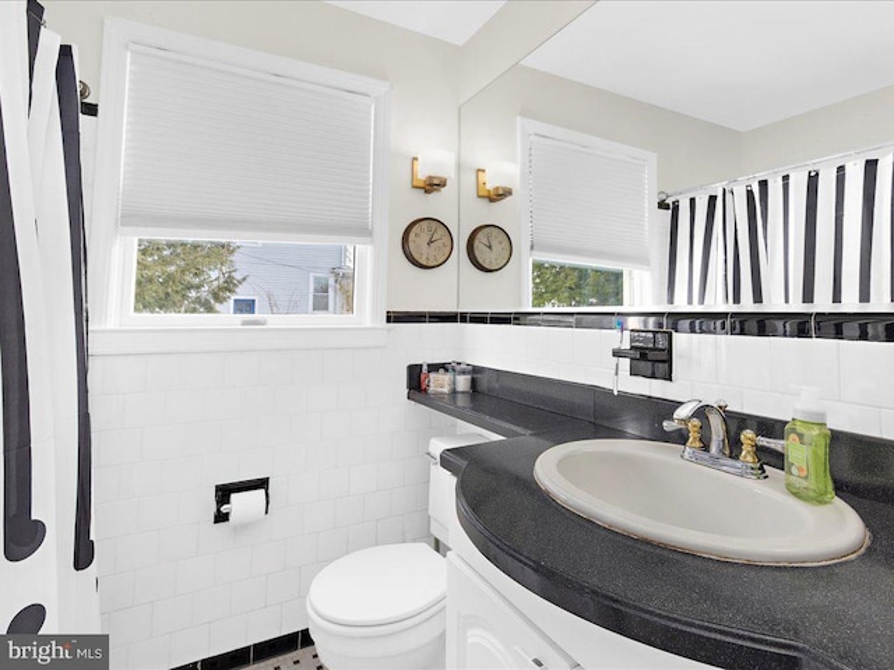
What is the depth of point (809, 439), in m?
0.805
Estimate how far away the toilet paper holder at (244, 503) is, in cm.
168.4
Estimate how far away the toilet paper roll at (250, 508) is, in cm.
165.0
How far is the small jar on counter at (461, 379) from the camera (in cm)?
202.3
